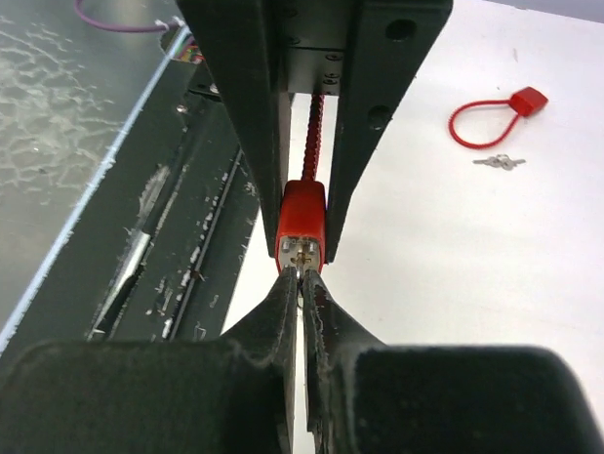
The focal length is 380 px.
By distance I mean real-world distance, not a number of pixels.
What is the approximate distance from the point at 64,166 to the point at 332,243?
34.4cm

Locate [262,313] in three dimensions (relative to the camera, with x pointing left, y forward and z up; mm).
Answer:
(10, 97, -22)

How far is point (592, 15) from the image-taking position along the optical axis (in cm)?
63.0

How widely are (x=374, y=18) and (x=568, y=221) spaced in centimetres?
41.7

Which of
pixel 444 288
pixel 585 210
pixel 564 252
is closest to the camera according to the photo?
pixel 444 288

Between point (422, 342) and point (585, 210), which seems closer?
point (422, 342)

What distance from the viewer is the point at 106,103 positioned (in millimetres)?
435

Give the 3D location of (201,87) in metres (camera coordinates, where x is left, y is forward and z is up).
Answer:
(0.119, 0.455, 0.166)

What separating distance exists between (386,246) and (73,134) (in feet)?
1.16

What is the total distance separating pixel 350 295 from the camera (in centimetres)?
34.8

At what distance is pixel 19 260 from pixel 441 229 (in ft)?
1.31

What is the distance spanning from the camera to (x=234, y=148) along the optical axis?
1.382ft

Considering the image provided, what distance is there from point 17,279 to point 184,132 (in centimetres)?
21.4

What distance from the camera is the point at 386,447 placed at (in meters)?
0.03

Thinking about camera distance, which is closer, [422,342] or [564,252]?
[422,342]

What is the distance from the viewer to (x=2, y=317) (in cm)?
31.2

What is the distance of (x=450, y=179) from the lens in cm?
42.3

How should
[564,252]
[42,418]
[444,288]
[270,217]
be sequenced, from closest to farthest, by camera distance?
1. [42,418]
2. [270,217]
3. [444,288]
4. [564,252]

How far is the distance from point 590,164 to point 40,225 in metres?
0.60

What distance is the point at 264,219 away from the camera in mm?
162

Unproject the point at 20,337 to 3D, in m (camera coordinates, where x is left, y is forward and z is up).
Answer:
(0.228, 0.306, -0.089)

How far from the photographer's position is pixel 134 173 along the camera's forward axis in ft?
1.28

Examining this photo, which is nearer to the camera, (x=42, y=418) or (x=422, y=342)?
(x=42, y=418)
